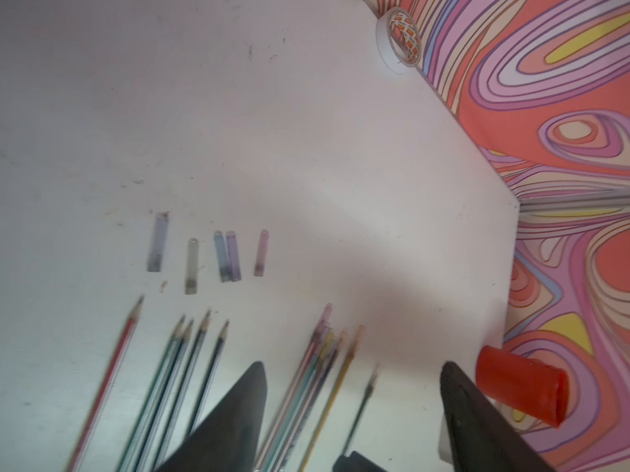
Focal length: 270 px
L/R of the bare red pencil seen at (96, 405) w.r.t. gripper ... Left
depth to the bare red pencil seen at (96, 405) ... 227 mm
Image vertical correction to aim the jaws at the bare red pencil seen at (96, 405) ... Down
